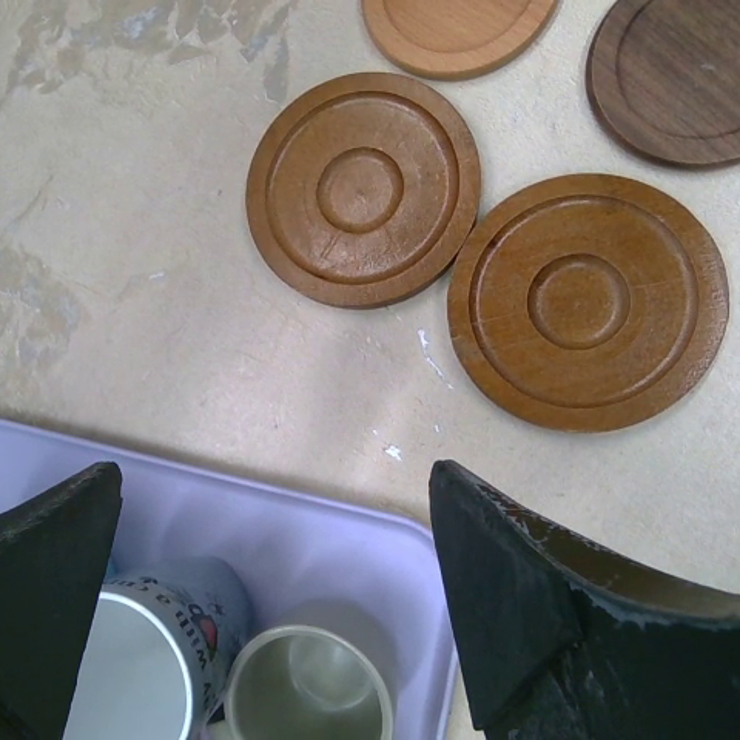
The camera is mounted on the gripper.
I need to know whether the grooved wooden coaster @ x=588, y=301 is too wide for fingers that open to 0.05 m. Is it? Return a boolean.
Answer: true
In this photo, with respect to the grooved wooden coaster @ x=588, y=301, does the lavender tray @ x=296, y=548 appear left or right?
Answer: left
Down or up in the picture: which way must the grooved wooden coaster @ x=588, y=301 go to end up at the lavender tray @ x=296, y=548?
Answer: down
